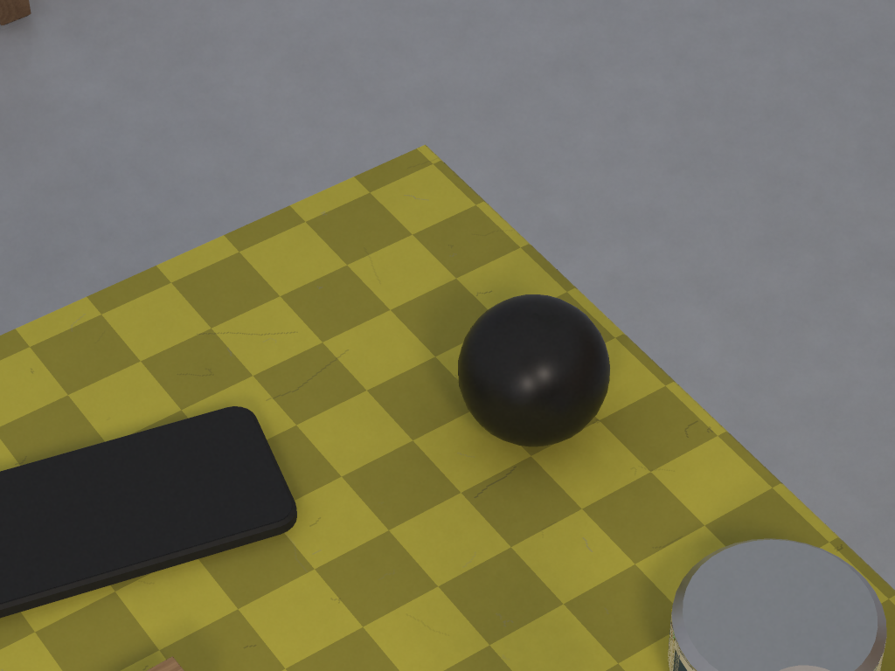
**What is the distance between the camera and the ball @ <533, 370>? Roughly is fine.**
The distance between the camera and the ball @ <533, 370> comes out to 40 inches.

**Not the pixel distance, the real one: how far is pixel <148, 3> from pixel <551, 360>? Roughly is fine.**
A string stretched from pixel <148, 3> to pixel <551, 360> would measure 65 inches.

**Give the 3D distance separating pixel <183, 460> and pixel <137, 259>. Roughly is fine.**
The distance of pixel <183, 460> from pixel <137, 259> is about 50 inches.

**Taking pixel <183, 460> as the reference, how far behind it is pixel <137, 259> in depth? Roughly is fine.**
From the viewpoint, pixel <137, 259> is farther than pixel <183, 460> by approximately 49 inches.

